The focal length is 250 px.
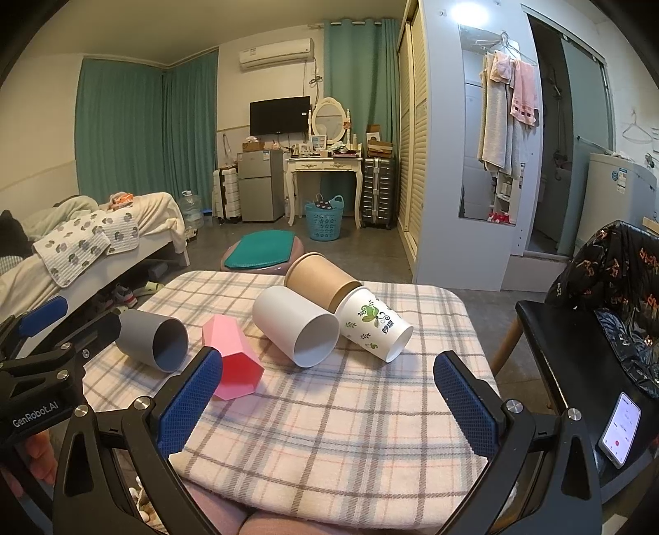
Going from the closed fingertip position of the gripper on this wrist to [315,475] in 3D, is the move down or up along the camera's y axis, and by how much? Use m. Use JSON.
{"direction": "down", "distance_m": 0.134}

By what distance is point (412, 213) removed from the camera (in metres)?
1.78

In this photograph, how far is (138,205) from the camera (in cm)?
122.5

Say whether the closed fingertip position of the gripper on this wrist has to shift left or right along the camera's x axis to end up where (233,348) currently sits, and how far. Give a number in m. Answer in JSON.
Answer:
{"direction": "left", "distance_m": 0.096}

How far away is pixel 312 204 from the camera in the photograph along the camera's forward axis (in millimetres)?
2183

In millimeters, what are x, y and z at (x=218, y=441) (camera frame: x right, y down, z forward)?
(-107, 161, 193)

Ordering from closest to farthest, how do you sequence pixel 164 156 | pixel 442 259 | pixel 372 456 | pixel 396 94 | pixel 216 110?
pixel 372 456, pixel 442 259, pixel 396 94, pixel 216 110, pixel 164 156

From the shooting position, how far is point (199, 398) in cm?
8.1

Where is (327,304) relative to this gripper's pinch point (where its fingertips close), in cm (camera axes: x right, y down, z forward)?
(-0.3, -0.2, 19.1)

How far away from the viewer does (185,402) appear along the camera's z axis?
0.233 ft

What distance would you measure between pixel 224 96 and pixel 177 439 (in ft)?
11.75

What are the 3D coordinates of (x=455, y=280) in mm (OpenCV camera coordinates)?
(766, 23, 1410)

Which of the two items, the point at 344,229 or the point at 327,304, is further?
the point at 344,229

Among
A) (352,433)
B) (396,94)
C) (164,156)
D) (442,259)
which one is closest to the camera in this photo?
(352,433)

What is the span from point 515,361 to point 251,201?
8.996ft

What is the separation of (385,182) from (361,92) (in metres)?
1.11

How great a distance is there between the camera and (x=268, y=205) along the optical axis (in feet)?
8.71

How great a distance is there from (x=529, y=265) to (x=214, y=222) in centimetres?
324.0

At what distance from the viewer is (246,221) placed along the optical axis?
109.34 inches

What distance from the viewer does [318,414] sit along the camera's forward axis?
0.23 meters

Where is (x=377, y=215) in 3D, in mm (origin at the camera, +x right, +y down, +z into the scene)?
(475, -614, 2433)

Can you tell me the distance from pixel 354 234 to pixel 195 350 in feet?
7.00

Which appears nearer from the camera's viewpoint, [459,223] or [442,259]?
[459,223]

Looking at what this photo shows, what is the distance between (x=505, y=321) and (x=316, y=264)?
1.25 m

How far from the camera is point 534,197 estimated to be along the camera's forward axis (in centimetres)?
108.9

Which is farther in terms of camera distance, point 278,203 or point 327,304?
point 278,203

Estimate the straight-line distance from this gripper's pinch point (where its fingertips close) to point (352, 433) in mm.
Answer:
141
